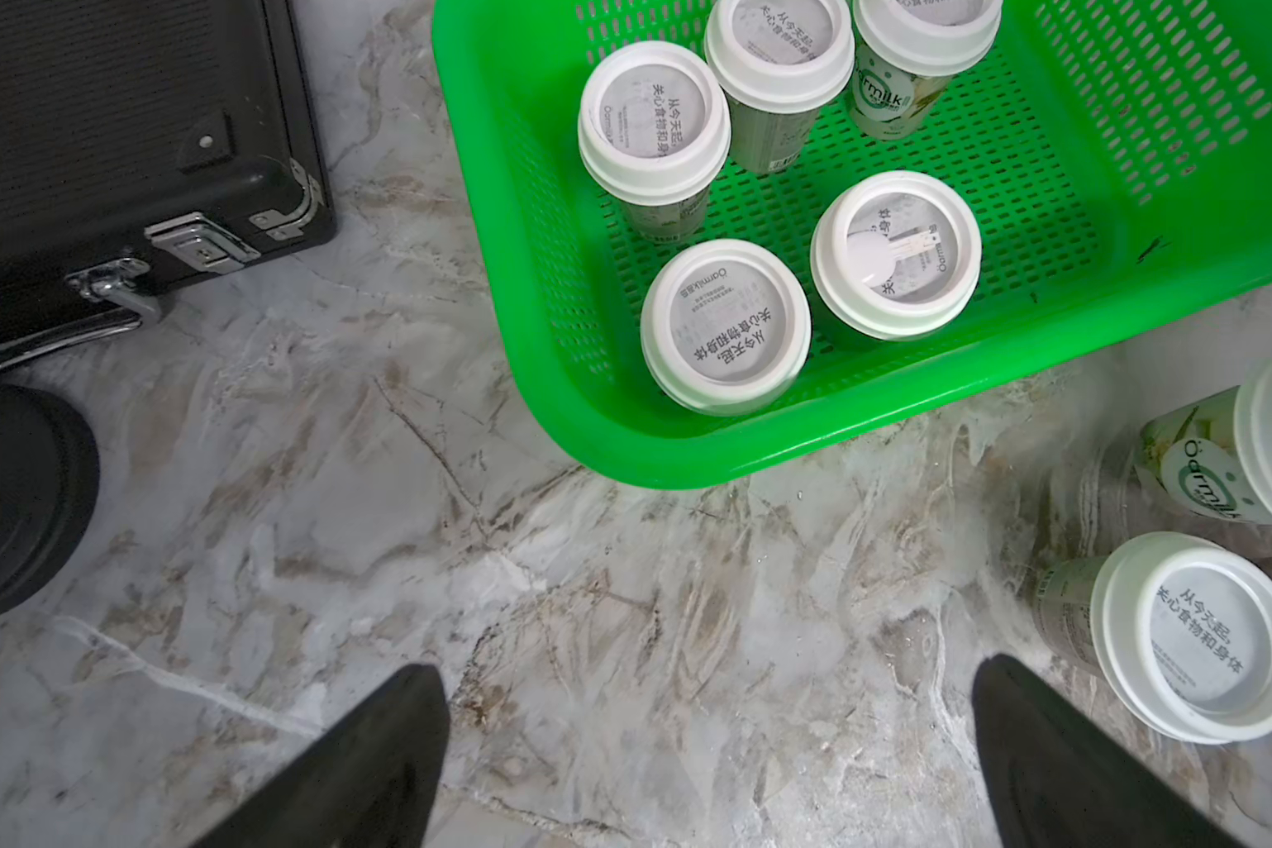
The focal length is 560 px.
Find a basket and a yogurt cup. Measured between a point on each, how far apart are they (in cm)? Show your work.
Basket: at (1143, 140), depth: about 30.2 cm
Yogurt cup: at (653, 106), depth: about 24.8 cm
Difference in the image plane: about 26.1 cm
Depth difference = 30.2 - 24.8 = 5.4 cm
Distance = sqrt(difference in the image plane^2 + depth difference^2) = sqrt(26.1^2 + 5.4^2) = 26.7 cm
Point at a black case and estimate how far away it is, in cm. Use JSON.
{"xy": [124, 171], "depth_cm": 25.9}
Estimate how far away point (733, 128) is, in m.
0.292
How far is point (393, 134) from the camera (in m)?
0.337
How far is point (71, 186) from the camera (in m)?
0.256
